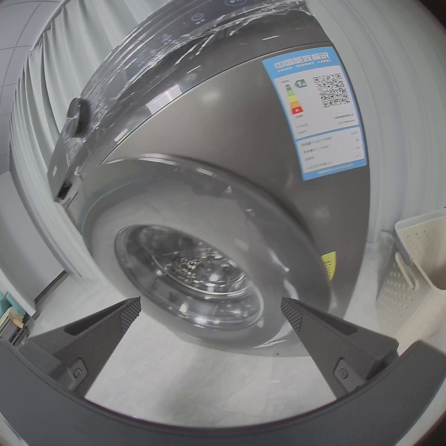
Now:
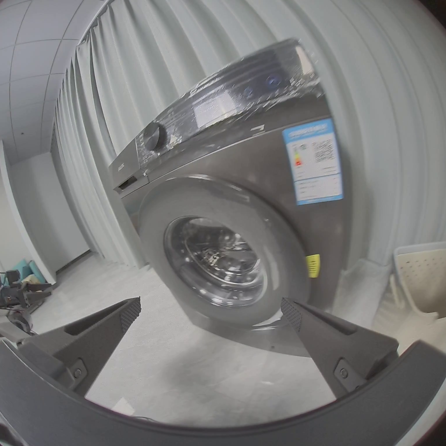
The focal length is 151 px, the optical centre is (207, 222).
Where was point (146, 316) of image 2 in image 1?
[131, 337]
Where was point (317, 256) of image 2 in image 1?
[333, 253]
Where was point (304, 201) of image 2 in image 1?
[314, 173]
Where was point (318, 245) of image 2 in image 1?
[334, 239]
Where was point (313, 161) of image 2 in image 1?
[319, 106]
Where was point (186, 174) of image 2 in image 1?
[120, 159]
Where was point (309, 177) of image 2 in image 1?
[316, 131]
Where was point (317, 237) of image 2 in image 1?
[333, 227]
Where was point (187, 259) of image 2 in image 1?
[159, 272]
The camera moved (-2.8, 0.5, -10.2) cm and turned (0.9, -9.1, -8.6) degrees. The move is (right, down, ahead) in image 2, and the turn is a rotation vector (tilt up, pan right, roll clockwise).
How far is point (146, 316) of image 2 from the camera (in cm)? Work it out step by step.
Match in image 1: (131, 337)
Lens distortion: too large to triangulate
Depth ≈ 88.2 cm
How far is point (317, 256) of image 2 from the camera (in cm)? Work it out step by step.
Match in image 1: (333, 253)
Lens distortion: too large to triangulate
Depth ≈ 22.5 cm
